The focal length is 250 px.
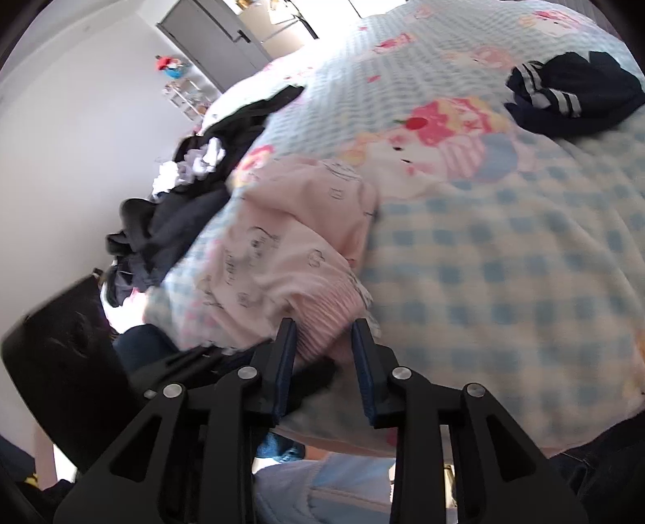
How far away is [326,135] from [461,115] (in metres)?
0.203

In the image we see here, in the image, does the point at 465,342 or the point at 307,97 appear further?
the point at 307,97

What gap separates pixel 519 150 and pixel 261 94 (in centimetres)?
94.2

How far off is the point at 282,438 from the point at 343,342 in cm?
38.3

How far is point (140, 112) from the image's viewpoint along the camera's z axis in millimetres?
1683

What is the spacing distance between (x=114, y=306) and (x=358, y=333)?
664mm

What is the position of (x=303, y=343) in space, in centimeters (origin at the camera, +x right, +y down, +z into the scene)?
(-1.0, 4.1, 12.0)

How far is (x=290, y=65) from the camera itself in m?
0.834

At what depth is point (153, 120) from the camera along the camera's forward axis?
5.986 ft

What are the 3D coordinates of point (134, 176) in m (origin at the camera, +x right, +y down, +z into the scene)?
(-1.759, -0.807, 1.756)

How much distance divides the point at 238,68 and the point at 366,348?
3.204 metres

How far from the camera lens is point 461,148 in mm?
198

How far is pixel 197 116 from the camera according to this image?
2.184 meters

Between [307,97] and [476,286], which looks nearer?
[476,286]

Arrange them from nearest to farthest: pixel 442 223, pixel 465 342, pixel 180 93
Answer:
pixel 465 342
pixel 442 223
pixel 180 93

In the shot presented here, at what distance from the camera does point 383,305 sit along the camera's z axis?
0.165 m

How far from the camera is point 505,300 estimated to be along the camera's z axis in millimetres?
119

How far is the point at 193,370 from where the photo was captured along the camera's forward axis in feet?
0.395

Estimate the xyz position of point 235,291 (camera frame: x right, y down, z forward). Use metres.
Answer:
(-0.062, 0.021, 0.172)

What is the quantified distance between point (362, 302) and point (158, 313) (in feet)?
1.137

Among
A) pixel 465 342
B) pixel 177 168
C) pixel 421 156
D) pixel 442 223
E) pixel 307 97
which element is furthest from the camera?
pixel 307 97

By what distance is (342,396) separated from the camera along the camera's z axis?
0.526 ft
